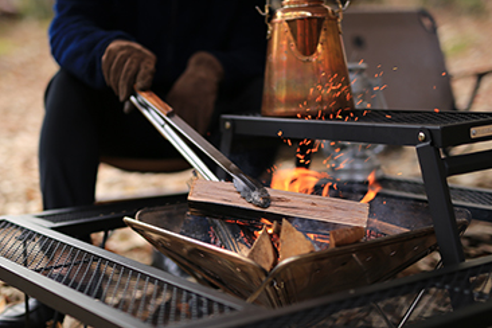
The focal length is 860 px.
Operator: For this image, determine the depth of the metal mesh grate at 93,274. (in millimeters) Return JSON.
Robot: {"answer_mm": 1433}
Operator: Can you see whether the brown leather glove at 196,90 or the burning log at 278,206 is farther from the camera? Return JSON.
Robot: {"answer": "brown leather glove"}
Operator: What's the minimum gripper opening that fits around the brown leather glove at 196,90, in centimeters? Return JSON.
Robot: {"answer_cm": 10.7}
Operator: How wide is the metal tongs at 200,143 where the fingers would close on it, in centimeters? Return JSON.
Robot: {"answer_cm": 5.6}
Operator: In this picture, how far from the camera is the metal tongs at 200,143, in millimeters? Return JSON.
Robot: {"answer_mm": 1652}
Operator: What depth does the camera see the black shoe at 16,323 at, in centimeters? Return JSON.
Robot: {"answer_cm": 189.8}
